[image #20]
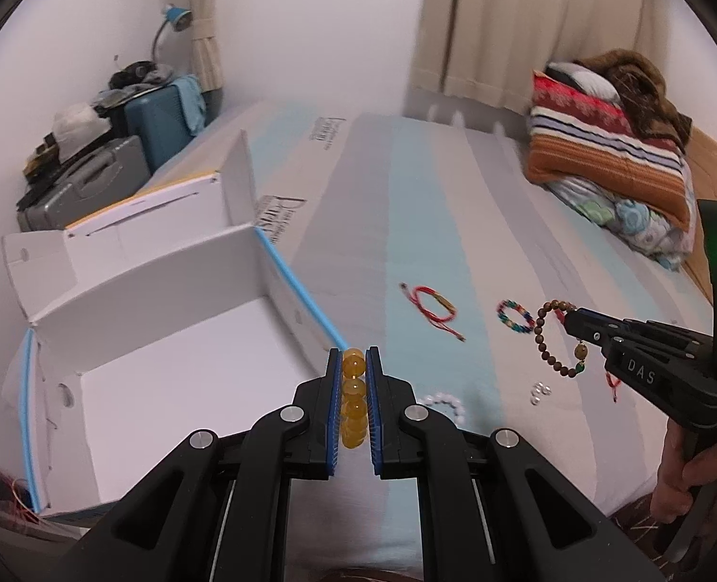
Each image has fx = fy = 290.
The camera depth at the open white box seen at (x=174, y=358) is 31.3 centimeters.
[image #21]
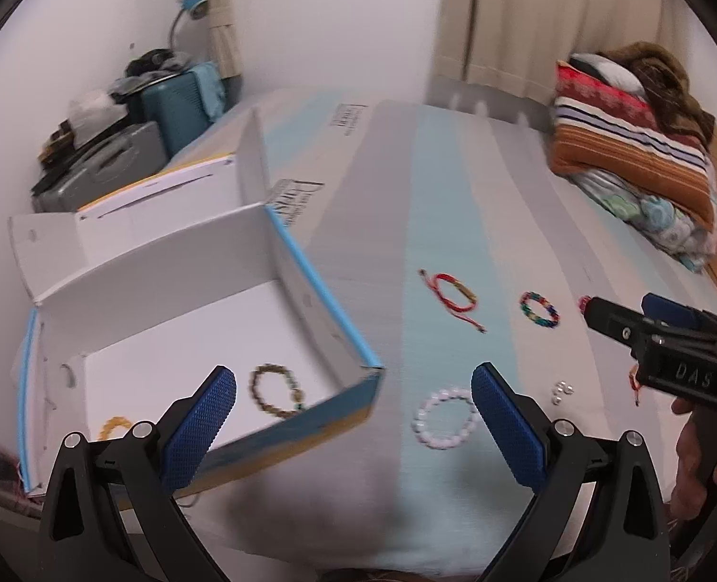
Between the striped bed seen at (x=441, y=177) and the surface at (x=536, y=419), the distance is 65.7 centimeters.
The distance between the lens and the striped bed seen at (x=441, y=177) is 63.4 centimeters.
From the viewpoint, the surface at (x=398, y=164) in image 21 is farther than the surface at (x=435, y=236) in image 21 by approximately 19.3 centimeters.
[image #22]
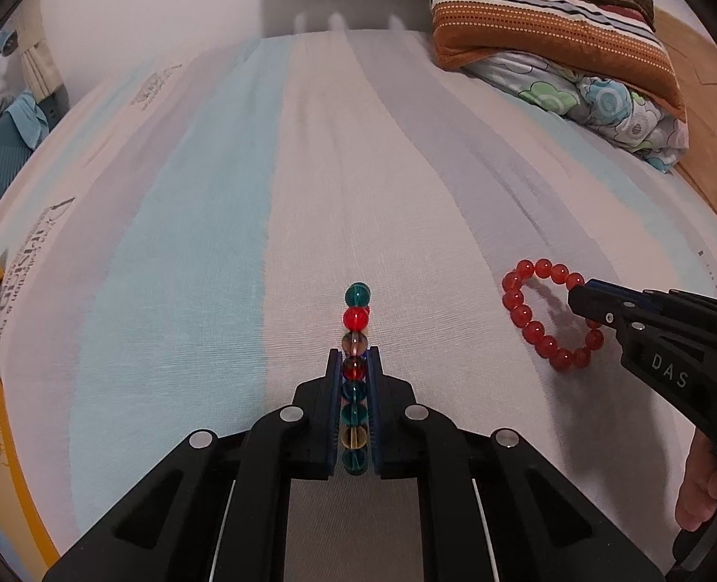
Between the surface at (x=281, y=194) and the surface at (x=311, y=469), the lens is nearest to the surface at (x=311, y=469).
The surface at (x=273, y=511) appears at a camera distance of 4.1 centimeters.
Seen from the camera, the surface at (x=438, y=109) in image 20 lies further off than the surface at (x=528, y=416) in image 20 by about 74.6 centimeters.
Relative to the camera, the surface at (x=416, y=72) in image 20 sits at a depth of 85.7 centimeters.
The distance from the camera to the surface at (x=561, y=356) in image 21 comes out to 32.1 centimeters.
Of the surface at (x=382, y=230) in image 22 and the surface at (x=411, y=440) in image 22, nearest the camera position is the surface at (x=411, y=440) in image 22.
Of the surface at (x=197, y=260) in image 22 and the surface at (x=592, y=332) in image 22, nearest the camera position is the surface at (x=592, y=332) in image 22.
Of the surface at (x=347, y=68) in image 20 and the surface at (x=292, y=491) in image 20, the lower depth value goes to the surface at (x=292, y=491) in image 20.
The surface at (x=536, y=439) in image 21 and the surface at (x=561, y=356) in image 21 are 34.8 centimeters apart.
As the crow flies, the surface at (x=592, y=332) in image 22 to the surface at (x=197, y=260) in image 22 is 27.4 centimeters.
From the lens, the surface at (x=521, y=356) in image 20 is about 36.0 centimeters away.
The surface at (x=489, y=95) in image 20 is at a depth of 86.5 centimeters.
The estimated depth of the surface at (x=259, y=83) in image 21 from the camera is 99.6 centimeters.
